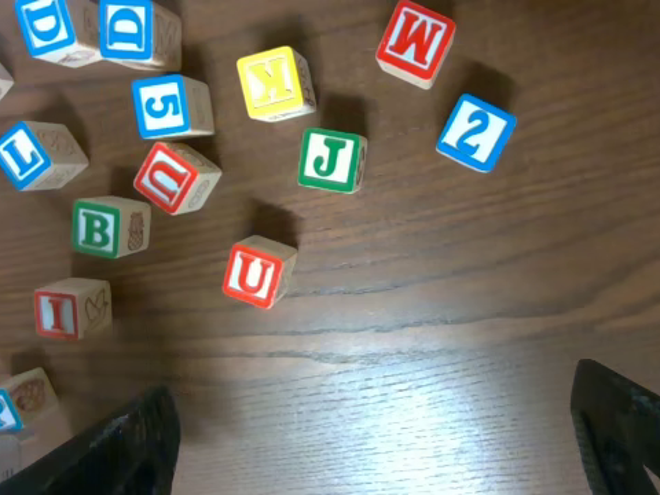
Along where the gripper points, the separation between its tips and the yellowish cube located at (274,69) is 7 inches.
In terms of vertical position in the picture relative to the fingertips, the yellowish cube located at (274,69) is further up.
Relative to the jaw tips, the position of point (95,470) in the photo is lower.
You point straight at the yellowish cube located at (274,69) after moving 2 inches left and 2 inches up.
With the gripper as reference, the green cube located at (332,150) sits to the left.
